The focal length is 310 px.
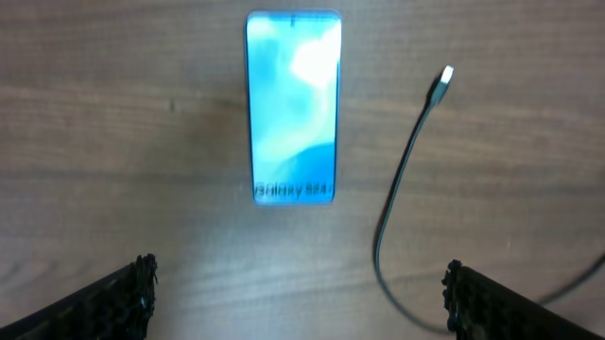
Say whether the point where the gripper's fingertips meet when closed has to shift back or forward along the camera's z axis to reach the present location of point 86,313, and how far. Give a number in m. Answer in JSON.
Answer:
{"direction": "back", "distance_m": 0.027}

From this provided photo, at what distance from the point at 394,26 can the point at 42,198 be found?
1.106ft

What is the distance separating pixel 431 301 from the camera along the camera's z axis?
1.116 ft

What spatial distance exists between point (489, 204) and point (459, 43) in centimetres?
16.1

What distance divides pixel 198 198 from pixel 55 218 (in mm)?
128

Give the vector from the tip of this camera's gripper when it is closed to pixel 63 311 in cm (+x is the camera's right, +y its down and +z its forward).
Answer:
(-4.9, -0.4, -3.2)

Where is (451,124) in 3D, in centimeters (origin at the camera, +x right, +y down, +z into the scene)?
(13.6, -4.3, 28.1)

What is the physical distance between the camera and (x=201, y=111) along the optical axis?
25.8 cm

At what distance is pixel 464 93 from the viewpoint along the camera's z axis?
0.27 meters

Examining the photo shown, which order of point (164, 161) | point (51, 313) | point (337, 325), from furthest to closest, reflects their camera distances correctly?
point (337, 325)
point (164, 161)
point (51, 313)

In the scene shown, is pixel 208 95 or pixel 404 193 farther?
pixel 404 193

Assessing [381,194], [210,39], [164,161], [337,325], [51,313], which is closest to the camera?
[51,313]

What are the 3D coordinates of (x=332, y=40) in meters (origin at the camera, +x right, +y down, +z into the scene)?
(0.023, -0.103, 0.243)

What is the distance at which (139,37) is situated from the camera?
0.24 m

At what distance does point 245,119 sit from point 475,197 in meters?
0.24

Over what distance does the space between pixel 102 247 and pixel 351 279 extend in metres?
0.24

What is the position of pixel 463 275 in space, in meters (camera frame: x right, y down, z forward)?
(0.047, 0.031, 0.089)

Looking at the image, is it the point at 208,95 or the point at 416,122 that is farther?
the point at 416,122

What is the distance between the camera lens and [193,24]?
23.8cm

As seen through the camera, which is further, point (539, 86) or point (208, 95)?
point (539, 86)

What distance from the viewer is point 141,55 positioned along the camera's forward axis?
24.1 cm

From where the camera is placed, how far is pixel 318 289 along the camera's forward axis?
0.32 metres

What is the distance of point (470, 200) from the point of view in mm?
306

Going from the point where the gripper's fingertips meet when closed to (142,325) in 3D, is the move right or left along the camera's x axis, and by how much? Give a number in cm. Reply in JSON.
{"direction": "left", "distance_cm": 4.7}

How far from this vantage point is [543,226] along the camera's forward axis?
324mm

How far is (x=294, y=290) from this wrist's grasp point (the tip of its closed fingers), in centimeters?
24.2

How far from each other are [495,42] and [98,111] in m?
0.34
